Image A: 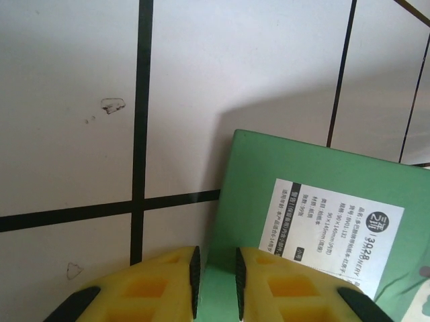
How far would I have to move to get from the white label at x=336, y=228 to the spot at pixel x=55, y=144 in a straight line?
Roughly 3.5 inches
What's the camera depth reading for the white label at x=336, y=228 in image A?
Roughly 3.5 inches
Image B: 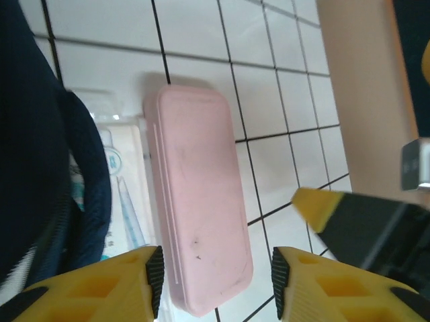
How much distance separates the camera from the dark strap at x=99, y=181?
Roughly 7.1 inches
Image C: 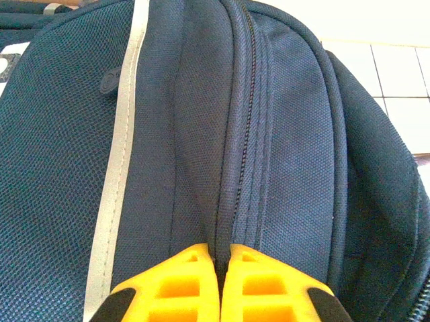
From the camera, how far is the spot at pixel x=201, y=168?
Roughly 4.0 inches
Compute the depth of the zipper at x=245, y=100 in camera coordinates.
Roughly 3.9 inches
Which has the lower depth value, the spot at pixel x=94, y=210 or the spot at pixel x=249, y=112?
The spot at pixel x=249, y=112
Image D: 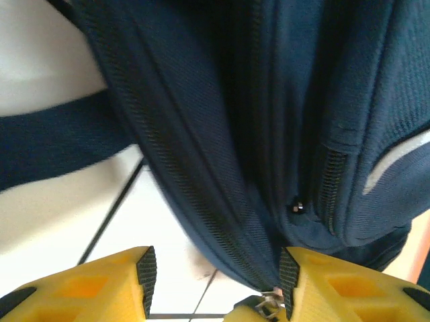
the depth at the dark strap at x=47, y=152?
Roughly 3.3 inches
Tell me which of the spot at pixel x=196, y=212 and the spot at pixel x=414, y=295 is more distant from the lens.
The spot at pixel x=196, y=212
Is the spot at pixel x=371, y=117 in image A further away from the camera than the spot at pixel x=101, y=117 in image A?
Yep
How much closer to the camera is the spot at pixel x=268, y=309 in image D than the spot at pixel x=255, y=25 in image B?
10.0 inches
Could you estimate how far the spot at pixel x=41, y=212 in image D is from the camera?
Roughly 3.6 inches
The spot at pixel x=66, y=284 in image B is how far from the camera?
Roughly 2.6 inches
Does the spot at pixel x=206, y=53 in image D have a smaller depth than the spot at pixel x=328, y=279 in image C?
Yep
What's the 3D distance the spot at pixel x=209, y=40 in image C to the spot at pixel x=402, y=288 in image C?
Roughly 5.1 inches
